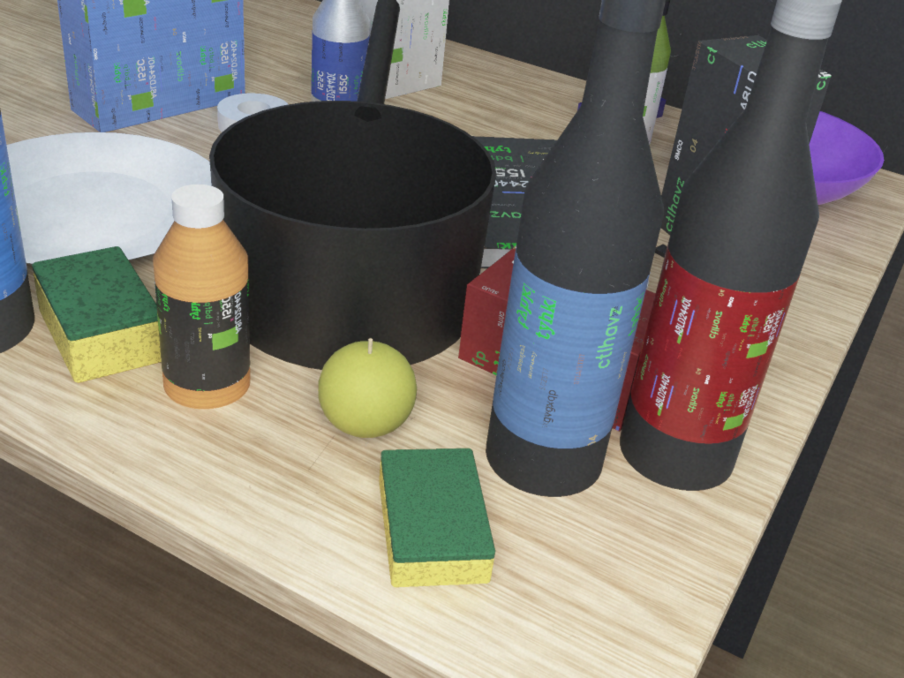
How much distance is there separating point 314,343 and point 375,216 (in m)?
0.19

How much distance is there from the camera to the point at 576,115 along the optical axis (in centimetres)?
53.9

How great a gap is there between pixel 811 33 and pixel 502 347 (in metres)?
0.24

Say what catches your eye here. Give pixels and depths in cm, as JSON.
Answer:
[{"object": "sponge", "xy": [98, 312], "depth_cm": 68.6}, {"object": "bottle", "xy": [202, 303], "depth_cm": 63.3}]

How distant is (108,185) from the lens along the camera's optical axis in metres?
0.90

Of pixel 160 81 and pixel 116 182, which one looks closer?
pixel 116 182

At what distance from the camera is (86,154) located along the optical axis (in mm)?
925

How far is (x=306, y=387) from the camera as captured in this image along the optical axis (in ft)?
2.32

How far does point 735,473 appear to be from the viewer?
2.229 ft

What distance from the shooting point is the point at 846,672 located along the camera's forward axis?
1.59 meters

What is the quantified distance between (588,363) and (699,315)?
0.226ft

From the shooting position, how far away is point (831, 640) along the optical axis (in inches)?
64.40

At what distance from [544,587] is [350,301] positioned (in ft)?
0.74

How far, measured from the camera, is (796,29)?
514 mm

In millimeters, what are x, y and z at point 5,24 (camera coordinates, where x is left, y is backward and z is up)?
(502, -1180, 354)

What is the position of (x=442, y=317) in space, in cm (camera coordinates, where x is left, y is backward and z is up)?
(0.6, -73.4, 1.5)

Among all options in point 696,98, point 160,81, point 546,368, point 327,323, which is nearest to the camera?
point 546,368
